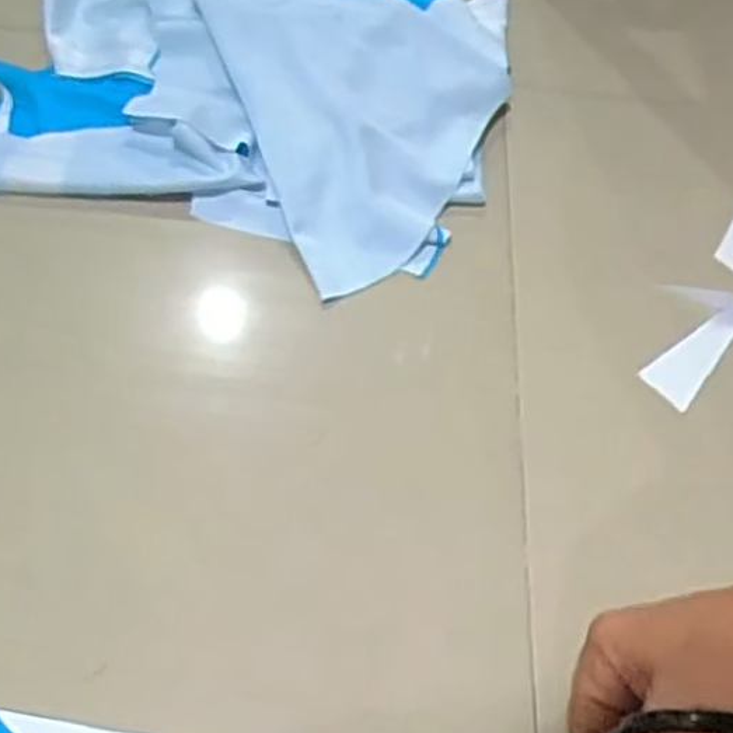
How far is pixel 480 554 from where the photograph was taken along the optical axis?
0.51 meters

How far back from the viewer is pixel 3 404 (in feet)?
1.78

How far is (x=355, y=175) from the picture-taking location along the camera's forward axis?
2.046 feet

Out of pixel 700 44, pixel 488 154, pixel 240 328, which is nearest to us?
pixel 240 328

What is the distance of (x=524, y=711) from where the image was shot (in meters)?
0.46

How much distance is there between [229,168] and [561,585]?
335 mm

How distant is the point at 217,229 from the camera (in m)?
0.62

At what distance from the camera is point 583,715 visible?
1.386 ft

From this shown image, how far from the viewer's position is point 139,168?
62.9 centimetres

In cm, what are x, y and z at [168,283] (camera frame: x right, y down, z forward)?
(-12.2, -5.1, 59.8)

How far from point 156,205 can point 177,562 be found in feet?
0.79

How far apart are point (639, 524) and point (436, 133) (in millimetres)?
303

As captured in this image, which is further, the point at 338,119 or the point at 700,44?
the point at 700,44

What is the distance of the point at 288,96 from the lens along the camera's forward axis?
2.094 feet

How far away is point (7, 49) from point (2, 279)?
0.758ft

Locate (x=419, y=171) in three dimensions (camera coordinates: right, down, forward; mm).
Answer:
(36, -133, 650)

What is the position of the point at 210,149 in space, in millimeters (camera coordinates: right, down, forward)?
(-103, -144, 633)

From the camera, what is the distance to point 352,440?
555mm

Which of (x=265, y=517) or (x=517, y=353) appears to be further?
(x=517, y=353)

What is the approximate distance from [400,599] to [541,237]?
0.927ft

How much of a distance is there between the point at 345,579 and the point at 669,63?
53.4 centimetres

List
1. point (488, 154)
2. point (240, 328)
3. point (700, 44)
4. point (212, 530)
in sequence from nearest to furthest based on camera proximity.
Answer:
point (212, 530) → point (240, 328) → point (488, 154) → point (700, 44)

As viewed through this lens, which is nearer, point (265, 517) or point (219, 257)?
point (265, 517)
